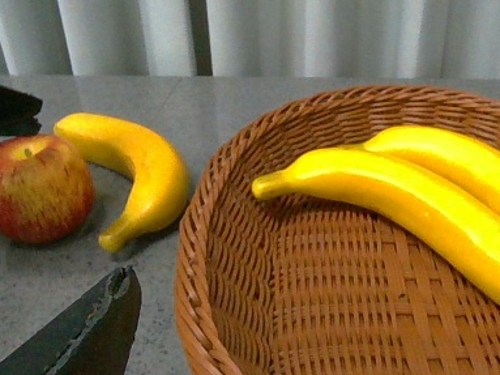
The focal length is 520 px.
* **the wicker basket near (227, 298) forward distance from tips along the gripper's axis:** 114 millimetres
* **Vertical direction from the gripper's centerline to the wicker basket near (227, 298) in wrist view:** down
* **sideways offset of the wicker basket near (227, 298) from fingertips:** left: 40 millimetres
